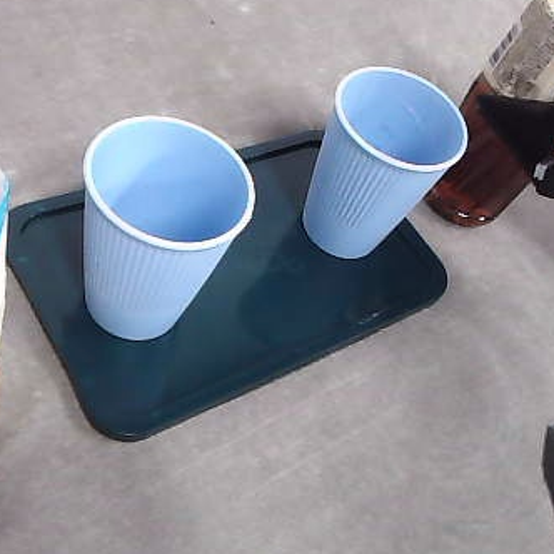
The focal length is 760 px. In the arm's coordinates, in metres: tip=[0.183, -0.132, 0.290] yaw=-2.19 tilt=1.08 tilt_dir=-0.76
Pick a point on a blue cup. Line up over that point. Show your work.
Blue cup: at (394, 135)
Where the gripper would land: below the image
Error right in the image: about 0.134 m
Error up in the image: about 0.331 m
Image right, in the arm's axes = (cos(yaw), sin(yaw)) = (cos(-2.19), sin(-2.19)) = (-0.580, -0.814)
Image up, in the arm's axes = (-sin(yaw), cos(yaw)) = (0.814, -0.580)
Move = error right * image right + error up * image up = 0.134 * (-0.580, -0.814) + 0.331 * (0.814, -0.580) = (0.192, -0.301) m
New position = tip + move = (0.183, -0.132) + (0.192, -0.301) = (0.375, -0.433) m
Length of the move = sqrt(0.192^2 + (-0.301)^2) = 0.357 m
Lined up before moving (within 0.02 m)? 0.357 >= 0.02, so no
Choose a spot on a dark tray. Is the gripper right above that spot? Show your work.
Dark tray: at (282, 302)
Where the gripper would land: below the image
Error right in the image: about 0.076 m
Error up in the image: about 0.238 m
Image right, in the arm's axes = (cos(yaw), sin(yaw)) = (cos(-2.19), sin(-2.19)) = (-0.580, -0.814)
Image up, in the arm's axes = (-sin(yaw), cos(yaw)) = (0.814, -0.580)
Move = error right * image right + error up * image up = 0.076 * (-0.580, -0.814) + 0.238 * (0.814, -0.580) = (0.150, -0.200) m
New position = tip + move = (0.183, -0.132) + (0.150, -0.200) = (0.333, -0.332) m
Length of the move = sqrt(0.150^2 + (-0.200)^2) = 0.250 m
Lined up (within 0.02 m)? 0.250 >= 0.02, so no
